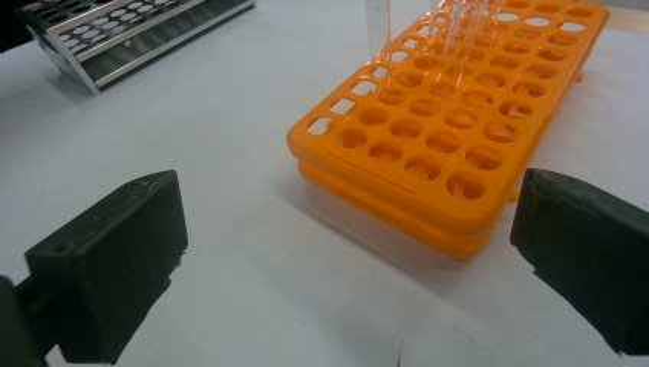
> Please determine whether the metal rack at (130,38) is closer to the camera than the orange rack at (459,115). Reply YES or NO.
NO
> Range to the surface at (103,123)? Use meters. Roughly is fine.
about 0.33 meters
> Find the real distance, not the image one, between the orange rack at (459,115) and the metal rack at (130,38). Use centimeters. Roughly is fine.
about 36 centimeters
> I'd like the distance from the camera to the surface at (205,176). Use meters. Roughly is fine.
about 0.26 meters
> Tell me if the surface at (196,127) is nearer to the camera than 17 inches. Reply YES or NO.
YES
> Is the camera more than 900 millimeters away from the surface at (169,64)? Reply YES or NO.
NO
